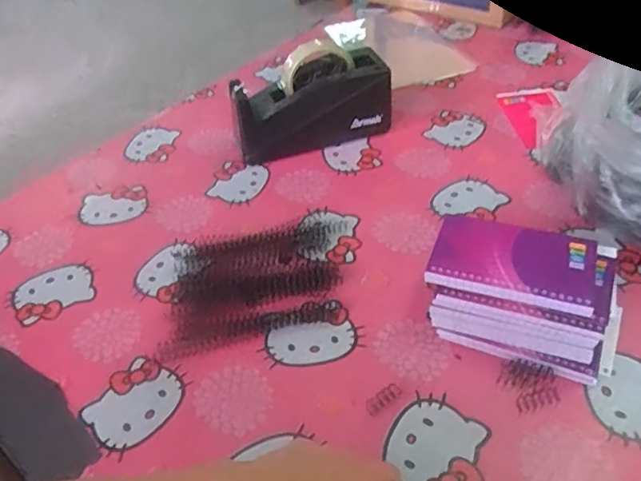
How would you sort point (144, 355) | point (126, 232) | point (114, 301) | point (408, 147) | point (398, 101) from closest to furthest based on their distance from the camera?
1. point (144, 355)
2. point (114, 301)
3. point (126, 232)
4. point (408, 147)
5. point (398, 101)

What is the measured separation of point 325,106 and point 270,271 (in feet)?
0.836

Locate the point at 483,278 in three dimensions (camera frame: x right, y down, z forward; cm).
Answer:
(13.5, 3.1, 45.8)

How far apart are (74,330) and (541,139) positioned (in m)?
0.587

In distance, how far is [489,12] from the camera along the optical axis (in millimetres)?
977

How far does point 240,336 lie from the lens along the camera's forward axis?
51.5 centimetres

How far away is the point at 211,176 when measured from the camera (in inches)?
28.02

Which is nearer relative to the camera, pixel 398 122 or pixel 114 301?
pixel 114 301

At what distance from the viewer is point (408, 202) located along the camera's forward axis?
2.124 feet

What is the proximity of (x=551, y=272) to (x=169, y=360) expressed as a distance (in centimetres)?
34.0

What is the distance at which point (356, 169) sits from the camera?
2.309 feet

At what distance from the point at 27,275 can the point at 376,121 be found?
455 millimetres

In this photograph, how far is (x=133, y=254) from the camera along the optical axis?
1.994 feet

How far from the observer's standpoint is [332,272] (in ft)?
1.875

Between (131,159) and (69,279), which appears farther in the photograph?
(131,159)

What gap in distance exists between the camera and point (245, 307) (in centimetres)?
53.7

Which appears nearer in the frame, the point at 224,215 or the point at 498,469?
the point at 498,469

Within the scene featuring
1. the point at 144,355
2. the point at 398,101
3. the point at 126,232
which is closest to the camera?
the point at 144,355

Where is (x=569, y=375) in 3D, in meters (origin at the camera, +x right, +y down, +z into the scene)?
(0.205, 0.111, 0.457)

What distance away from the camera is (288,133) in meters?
0.717

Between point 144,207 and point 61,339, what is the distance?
205mm

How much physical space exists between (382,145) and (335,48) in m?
0.137

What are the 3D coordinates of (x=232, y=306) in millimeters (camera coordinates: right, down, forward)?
(-86, 64, 538)
